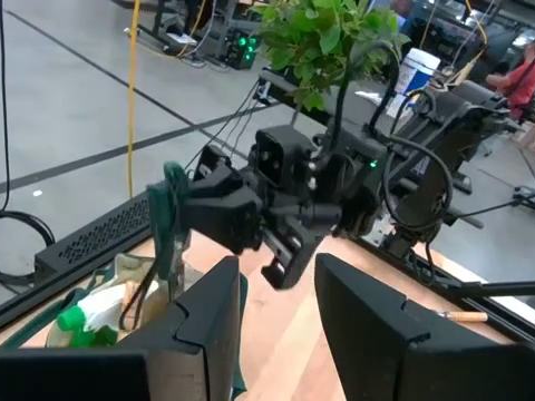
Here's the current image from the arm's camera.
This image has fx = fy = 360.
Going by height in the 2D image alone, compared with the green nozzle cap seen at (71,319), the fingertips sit higher.
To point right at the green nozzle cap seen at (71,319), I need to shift 13 cm left and 11 cm down.
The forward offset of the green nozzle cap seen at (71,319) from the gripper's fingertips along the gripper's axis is 11 cm.
